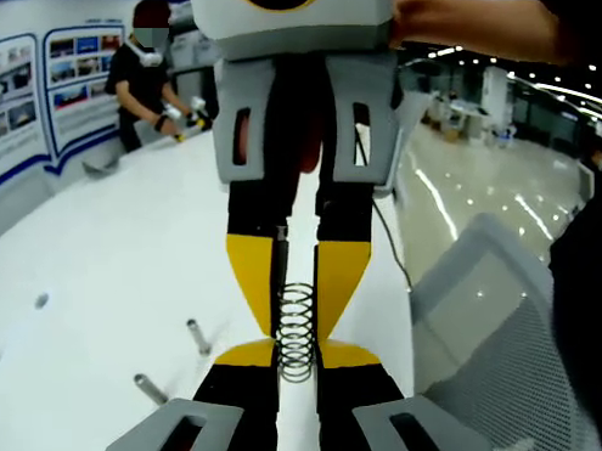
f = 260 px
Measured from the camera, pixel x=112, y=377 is 21.0 centimetres away.
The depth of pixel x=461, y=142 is 439.7 centimetres.
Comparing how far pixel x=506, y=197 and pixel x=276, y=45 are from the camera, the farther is pixel x=506, y=197.
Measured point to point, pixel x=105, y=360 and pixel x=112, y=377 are 3.0 centimetres apart.
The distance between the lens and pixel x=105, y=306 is 30.0 centimetres.
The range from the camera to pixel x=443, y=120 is 465.9 centimetres.
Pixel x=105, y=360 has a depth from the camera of 22.6 centimetres.
